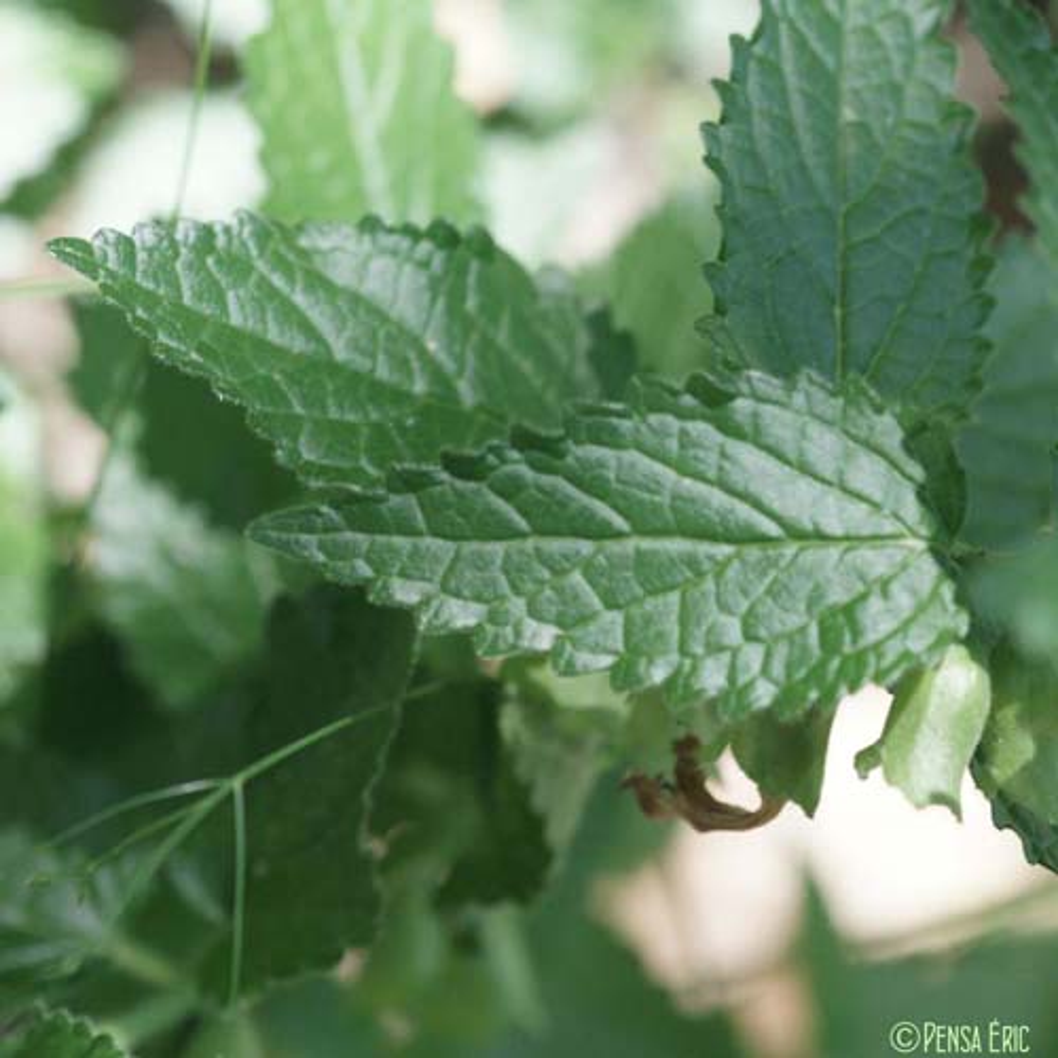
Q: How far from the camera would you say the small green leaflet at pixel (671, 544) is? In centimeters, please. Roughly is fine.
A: 17cm
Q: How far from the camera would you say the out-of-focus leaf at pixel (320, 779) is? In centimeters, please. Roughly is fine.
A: 20cm
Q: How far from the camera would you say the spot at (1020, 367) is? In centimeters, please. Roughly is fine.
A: 23cm
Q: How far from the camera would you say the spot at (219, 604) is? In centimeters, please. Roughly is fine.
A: 27cm
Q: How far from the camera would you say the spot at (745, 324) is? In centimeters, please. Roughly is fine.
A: 18cm
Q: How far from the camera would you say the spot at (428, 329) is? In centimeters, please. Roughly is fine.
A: 19cm
